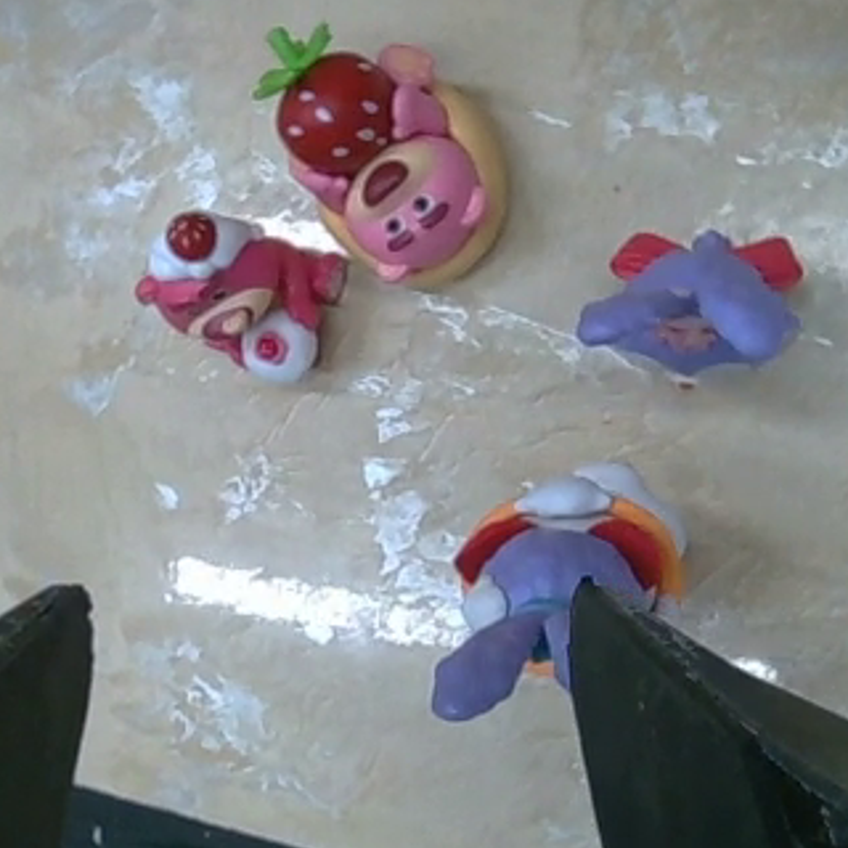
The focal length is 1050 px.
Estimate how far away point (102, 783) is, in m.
0.368
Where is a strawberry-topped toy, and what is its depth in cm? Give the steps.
Pixel: (396, 149)
Edge pixels: (313, 32), (468, 266)
Span in pixels = sqrt((468 - 313)**2 + (266 - 32)**2) = 281 px
Actual span ~ 7.3 cm
Depth = focal length * actual span / span in pixels = 1050 * 7.3 / 281 = 27.3 cm
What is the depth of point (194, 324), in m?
0.290
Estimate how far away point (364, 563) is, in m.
0.319
